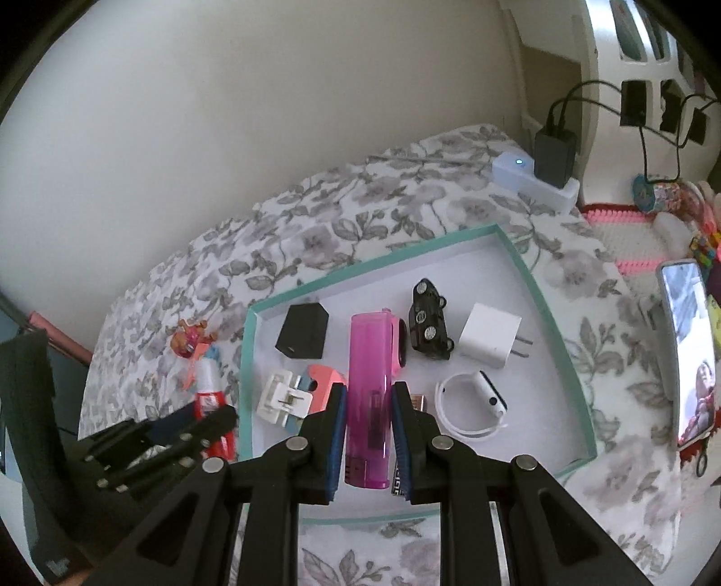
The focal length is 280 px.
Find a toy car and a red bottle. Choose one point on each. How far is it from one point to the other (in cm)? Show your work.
Toy car: pixel (426, 324), depth: about 21.6 cm
Red bottle: pixel (208, 395), depth: about 16.5 cm
Offset across the image: about 16.4 cm
Depth offset = 21.6 - 16.5 = 5.1 cm
Total distance = sqrt(offset across the image^2 + depth offset^2) = sqrt(16.4^2 + 5.1^2) = 17.2 cm
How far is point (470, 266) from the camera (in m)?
0.26
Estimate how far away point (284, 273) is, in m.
0.36
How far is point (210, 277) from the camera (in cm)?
41.2
